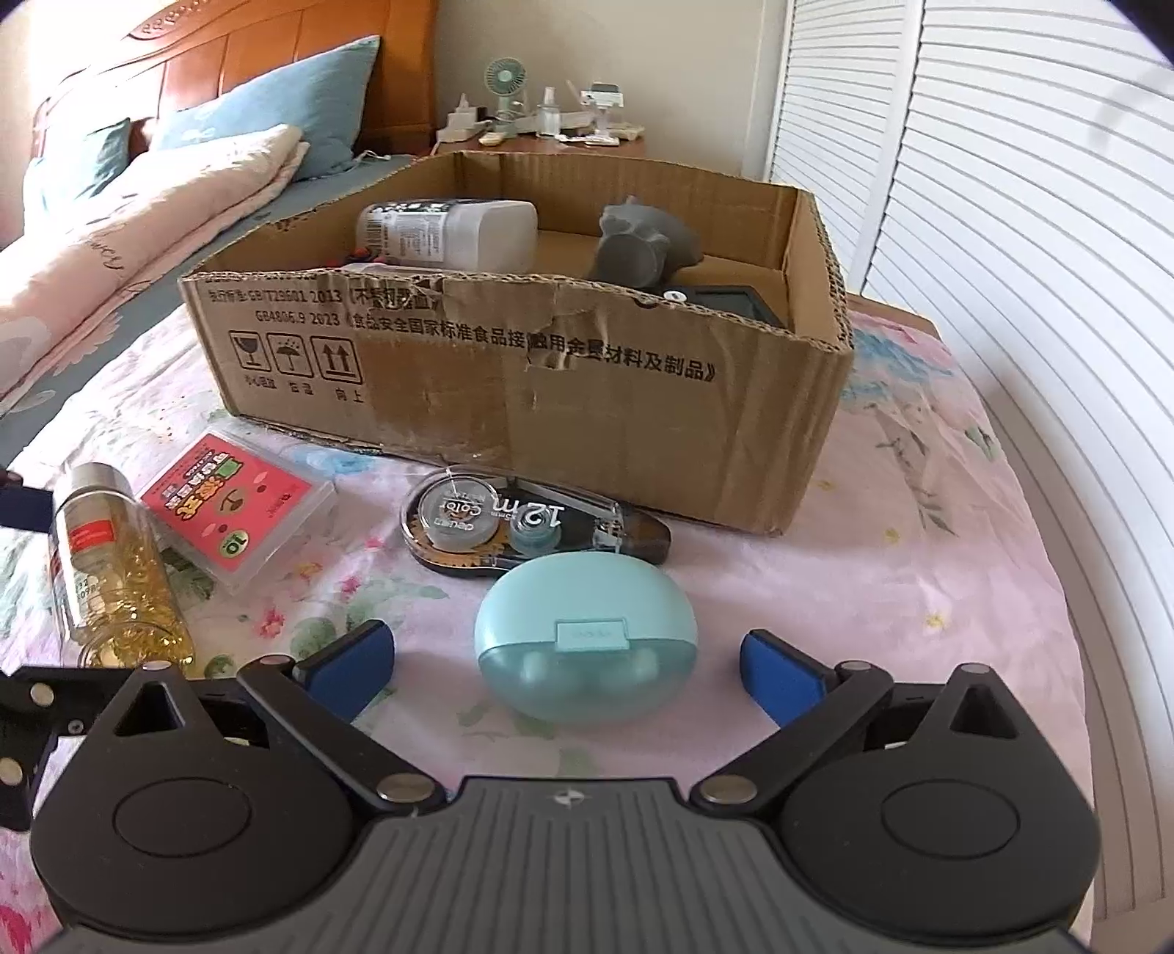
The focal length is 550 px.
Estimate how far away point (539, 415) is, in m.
0.168
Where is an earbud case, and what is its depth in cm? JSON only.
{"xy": [588, 646], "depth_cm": 13.0}
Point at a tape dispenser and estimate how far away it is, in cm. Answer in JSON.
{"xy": [514, 529], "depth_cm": 17.0}
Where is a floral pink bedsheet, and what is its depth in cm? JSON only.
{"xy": [918, 558], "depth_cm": 17.1}
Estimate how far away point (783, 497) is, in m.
0.159
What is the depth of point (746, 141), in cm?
114.2
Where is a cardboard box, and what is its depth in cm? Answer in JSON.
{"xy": [514, 412], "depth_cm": 16.9}
